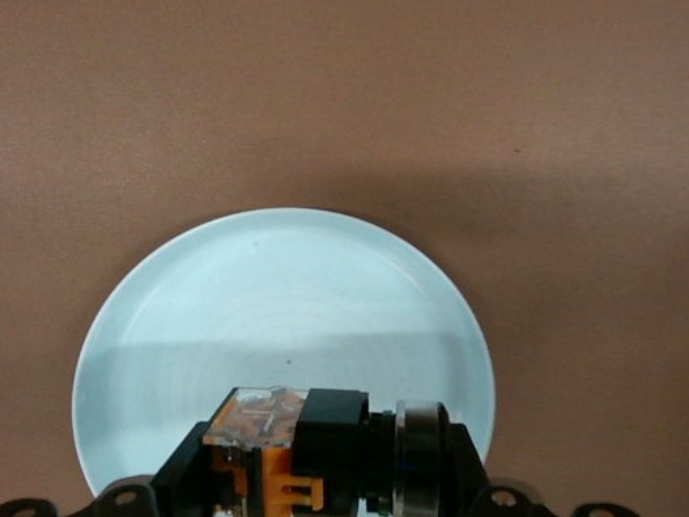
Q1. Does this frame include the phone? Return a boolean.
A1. false

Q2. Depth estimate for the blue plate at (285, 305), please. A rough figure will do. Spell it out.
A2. twenty-three centimetres

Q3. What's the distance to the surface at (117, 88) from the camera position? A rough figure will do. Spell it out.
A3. twenty-two centimetres

